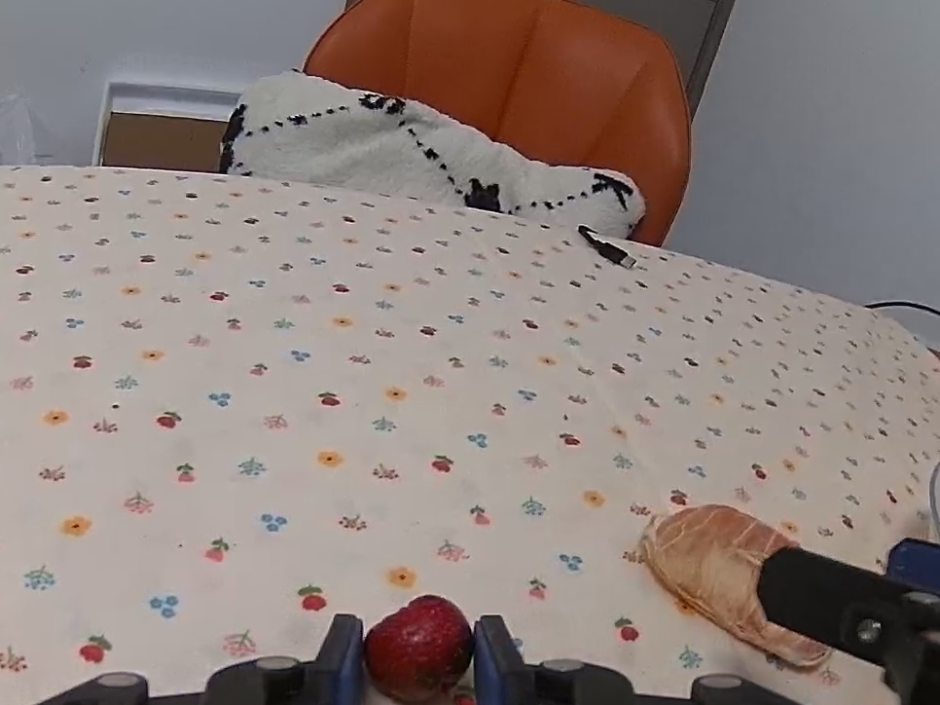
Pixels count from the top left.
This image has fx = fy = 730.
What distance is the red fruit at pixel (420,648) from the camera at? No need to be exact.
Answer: It's roughly 6 inches from the lens.
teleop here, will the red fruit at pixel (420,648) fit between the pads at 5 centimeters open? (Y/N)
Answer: Y
